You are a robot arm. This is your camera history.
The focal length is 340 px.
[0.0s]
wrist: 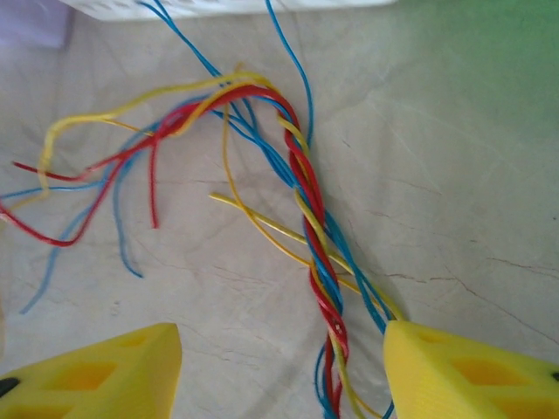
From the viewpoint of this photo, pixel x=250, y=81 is 17.7 cm away.
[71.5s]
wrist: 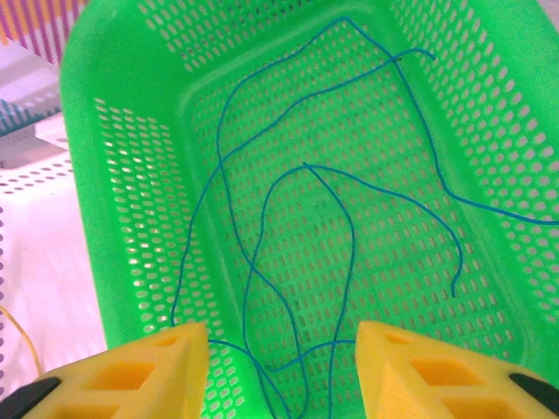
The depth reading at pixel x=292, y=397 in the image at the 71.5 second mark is 25.2 cm.
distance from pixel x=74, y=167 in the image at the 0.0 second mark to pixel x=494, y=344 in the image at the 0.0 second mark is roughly 26.8 cm
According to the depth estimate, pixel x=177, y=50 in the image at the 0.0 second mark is 20.2 cm from the camera.
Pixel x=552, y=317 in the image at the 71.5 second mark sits 19.0 cm from the camera.
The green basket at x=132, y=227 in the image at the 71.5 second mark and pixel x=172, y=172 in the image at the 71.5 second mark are 6.9 cm apart.
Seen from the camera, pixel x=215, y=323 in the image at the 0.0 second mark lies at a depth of 19.5 cm.
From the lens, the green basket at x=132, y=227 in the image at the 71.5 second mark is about 22.9 cm away.
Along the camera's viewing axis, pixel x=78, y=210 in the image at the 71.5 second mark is 34.7 cm out.
